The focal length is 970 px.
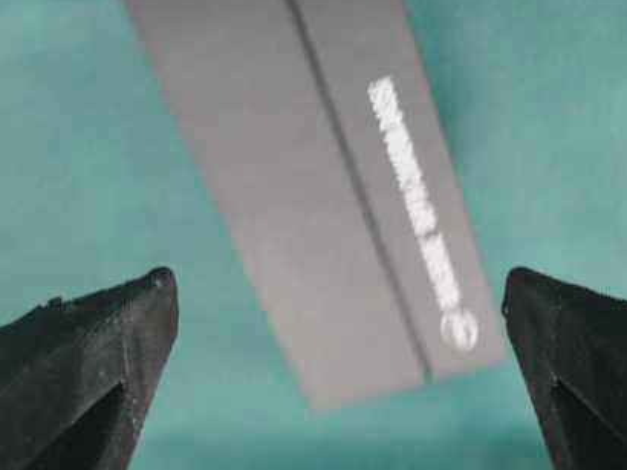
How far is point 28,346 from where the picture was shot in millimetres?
118

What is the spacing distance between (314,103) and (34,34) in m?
0.115

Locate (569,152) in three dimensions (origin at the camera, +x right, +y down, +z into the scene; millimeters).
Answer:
(84, -27, 318)

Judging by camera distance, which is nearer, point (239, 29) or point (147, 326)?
point (147, 326)

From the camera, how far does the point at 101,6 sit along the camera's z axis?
0.276 m

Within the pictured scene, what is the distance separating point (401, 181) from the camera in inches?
8.40

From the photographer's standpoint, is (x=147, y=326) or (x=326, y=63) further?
(x=326, y=63)

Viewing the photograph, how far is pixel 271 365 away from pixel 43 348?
0.773 feet

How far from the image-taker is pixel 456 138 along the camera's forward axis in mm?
311

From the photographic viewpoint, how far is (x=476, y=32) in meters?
0.292

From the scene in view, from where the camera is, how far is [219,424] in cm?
36.1

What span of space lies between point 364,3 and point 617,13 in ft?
0.435

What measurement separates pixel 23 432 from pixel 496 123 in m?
0.230

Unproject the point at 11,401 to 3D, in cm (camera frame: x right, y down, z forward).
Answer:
(-3.2, 1.8, 10.3)

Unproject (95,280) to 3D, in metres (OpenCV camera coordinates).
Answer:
(-0.073, 0.015, 0.326)

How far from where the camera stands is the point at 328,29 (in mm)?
193

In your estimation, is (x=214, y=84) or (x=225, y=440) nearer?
(x=214, y=84)

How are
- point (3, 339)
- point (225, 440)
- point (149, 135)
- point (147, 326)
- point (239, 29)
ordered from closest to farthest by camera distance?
point (3, 339)
point (147, 326)
point (239, 29)
point (149, 135)
point (225, 440)

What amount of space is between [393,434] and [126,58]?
174 mm

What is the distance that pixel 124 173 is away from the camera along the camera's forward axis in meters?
0.306

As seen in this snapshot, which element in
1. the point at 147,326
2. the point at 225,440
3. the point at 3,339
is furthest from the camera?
the point at 225,440

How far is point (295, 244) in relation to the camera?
0.723 feet

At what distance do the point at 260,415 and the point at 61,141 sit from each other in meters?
0.127
